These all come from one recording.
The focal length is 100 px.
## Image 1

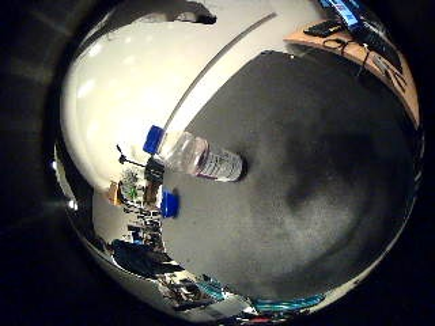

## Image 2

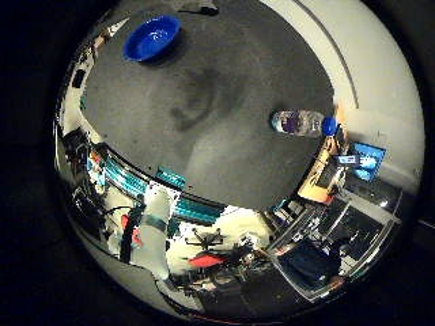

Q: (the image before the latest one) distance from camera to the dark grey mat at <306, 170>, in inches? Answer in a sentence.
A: The z-distance from the camera to the dark grey mat at <306, 170> is 5.8 inches.
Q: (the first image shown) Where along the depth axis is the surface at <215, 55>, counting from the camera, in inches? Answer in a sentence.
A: The range from the camera to the surface at <215, 55> is 19.5 inches.
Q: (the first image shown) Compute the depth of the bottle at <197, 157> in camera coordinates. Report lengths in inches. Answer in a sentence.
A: The range from the camera to the bottle at <197, 157> is 5.6 inches.
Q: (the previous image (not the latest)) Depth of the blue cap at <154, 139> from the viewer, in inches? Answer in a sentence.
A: The camera sees the blue cap at <154, 139> at a depth of 4.3 inches.
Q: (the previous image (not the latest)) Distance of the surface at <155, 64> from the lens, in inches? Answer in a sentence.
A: From the lens, the surface at <155, 64> is about 16.9 inches away.
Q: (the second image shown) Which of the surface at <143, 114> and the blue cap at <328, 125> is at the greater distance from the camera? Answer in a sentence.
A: Given the surface at <143, 114> and the blue cap at <328, 125>, the farther one from the lens is the surface at <143, 114>.
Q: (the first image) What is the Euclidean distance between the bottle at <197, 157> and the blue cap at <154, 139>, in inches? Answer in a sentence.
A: The segment joining the bottle at <197, 157> and the blue cap at <154, 139> has a length of 2.5 inches.
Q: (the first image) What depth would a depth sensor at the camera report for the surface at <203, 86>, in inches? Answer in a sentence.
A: Seen from the camera, the surface at <203, 86> lies at a depth of 24.5 inches.
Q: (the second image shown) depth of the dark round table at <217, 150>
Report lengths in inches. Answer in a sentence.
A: The dark round table at <217, 150> is at a depth of 12.0 inches.
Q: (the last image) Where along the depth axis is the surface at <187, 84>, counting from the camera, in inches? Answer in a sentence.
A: The surface at <187, 84> lies at roughly 10.1 inches from the camera.
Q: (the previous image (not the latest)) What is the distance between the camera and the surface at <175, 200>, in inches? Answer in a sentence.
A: The estimated depth of the surface at <175, 200> from the camera is 16.3 inches.
